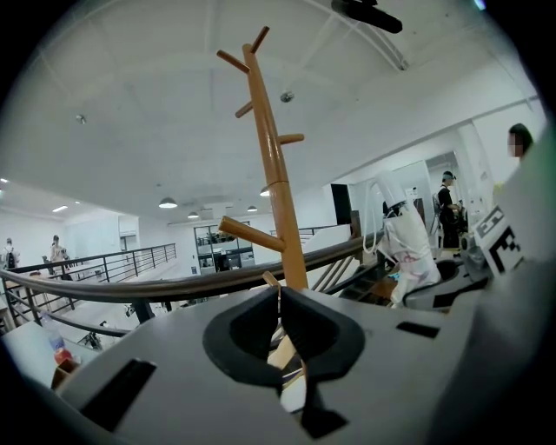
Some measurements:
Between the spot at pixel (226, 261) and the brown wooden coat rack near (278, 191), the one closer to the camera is the brown wooden coat rack near (278, 191).
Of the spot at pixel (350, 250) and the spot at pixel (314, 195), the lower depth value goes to the spot at pixel (350, 250).
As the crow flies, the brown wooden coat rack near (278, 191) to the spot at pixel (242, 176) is 4.93 metres.
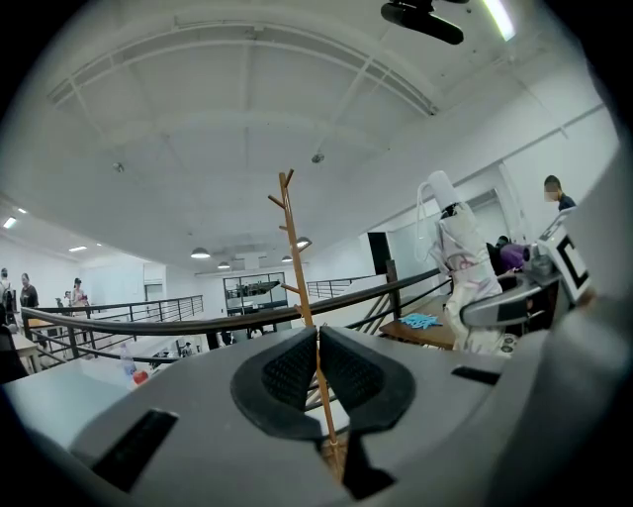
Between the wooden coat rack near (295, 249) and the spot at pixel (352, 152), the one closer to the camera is the wooden coat rack near (295, 249).
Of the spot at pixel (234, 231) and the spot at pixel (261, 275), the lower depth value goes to the spot at pixel (234, 231).
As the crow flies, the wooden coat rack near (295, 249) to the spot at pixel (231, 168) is 3.18 metres.
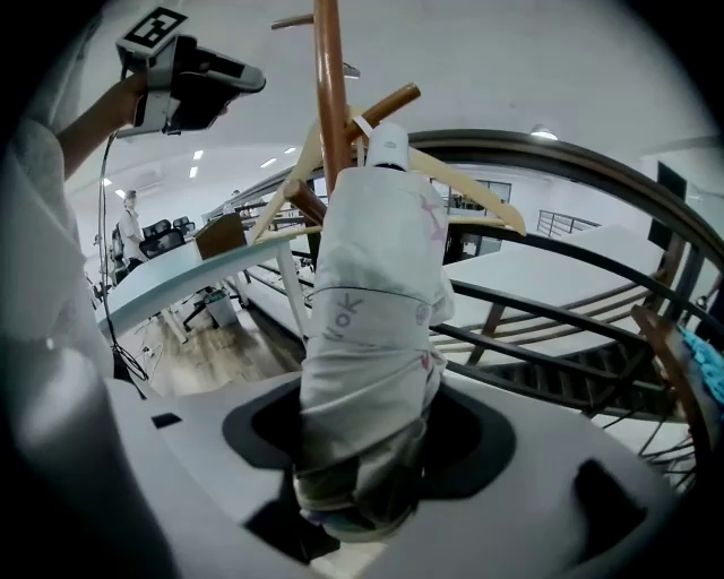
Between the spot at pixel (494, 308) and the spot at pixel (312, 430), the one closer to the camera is the spot at pixel (312, 430).
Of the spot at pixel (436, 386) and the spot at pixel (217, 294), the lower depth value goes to the spot at pixel (436, 386).
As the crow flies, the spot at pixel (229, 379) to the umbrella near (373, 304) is 1.32 metres.
